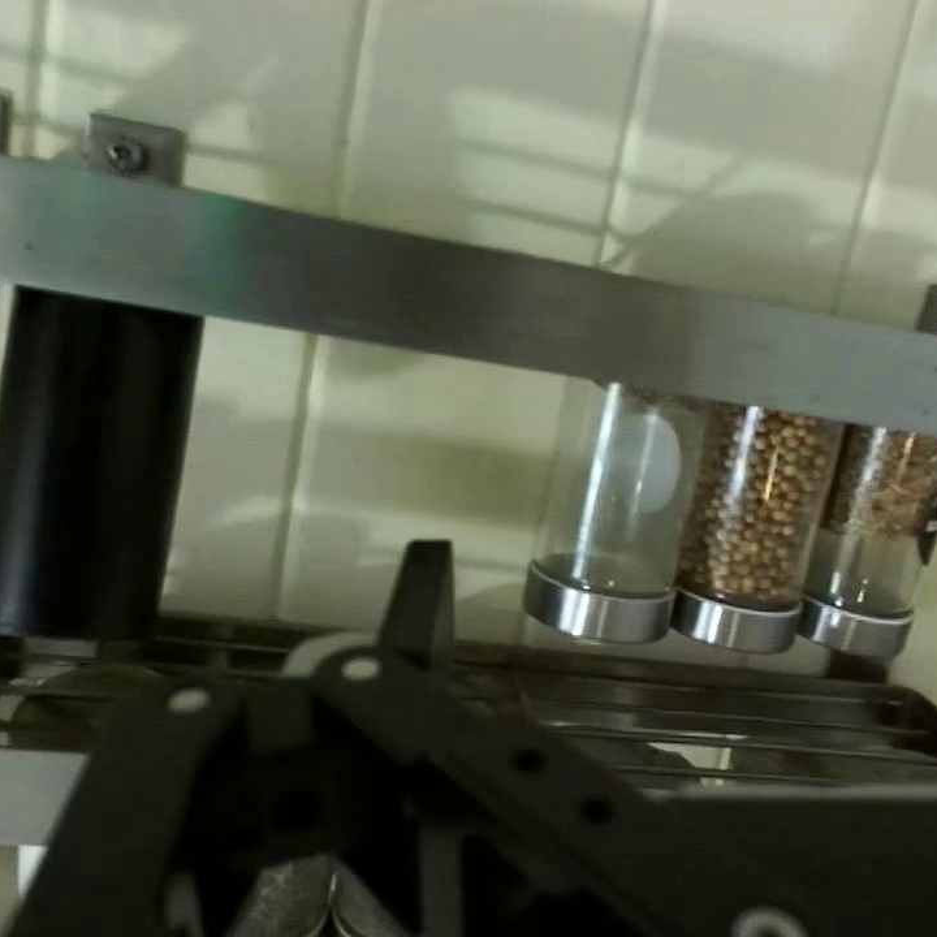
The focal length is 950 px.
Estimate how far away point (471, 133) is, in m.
0.285
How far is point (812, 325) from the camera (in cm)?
22.6
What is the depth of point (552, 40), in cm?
28.3
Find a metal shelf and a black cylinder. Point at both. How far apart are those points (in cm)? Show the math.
Metal shelf: at (493, 301), depth ≈ 21.1 cm
Black cylinder: at (87, 456), depth ≈ 20.3 cm
Difference across the image ≈ 9.2 cm
Depth difference = 21.1 − 20.3 = 0.8 cm
Distance = √(difference across the image² + depth difference²) = √(9.2² + 0.8²) = 9.2 cm
